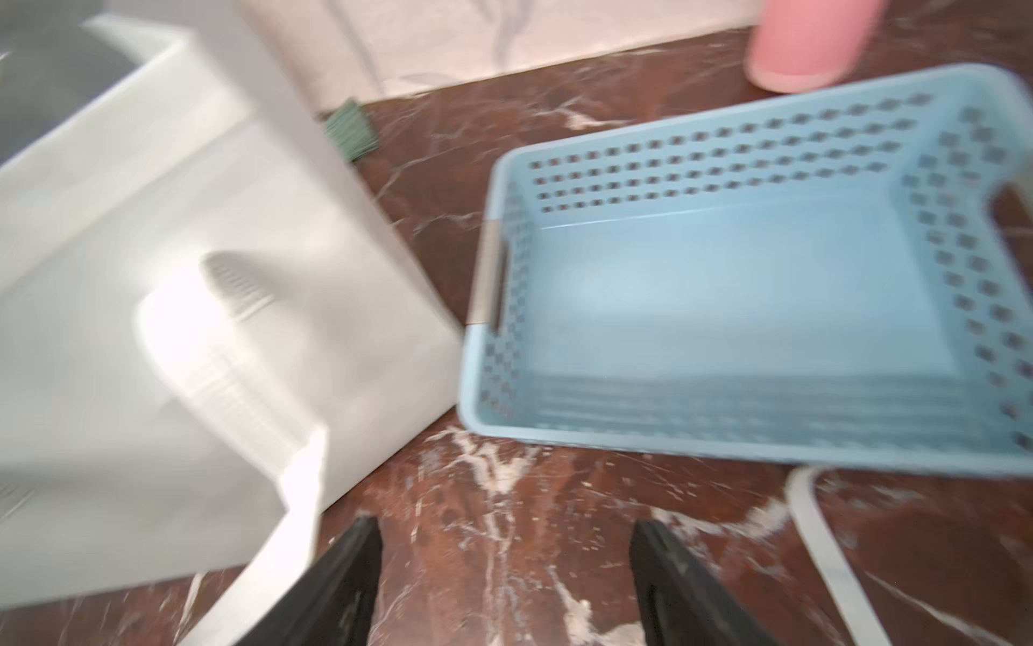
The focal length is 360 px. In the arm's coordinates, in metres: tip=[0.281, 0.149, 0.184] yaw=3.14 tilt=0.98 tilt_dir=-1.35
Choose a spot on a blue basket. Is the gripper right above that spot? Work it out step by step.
Blue basket: pixel (765, 294)
Spot straight below the gripper: (589, 531)
Offset right in the image ≈ 0.144 m
Offset up in the image ≈ 0.145 m
Image right, in the arm's axes = (cos(yaw), sin(yaw)) = (cos(3.14), sin(3.14)) = (-1.000, 0.002)
Image up, in the arm's axes = (-sin(yaw), cos(yaw)) = (-0.002, -1.000)
Move = offset right · image right + offset up · image up = 0.144 · (-1.000, 0.002) + 0.145 · (-0.002, -1.000) = (-0.144, -0.145) m
New position = tip + move = (0.281, 0.149) + (-0.144, -0.145) = (0.137, 0.004) m
Length of the move = √((-0.144)² + (-0.145)²) = 0.204 m
Lined up (within 0.02 m)? 0.204 ≥ 0.02, so no
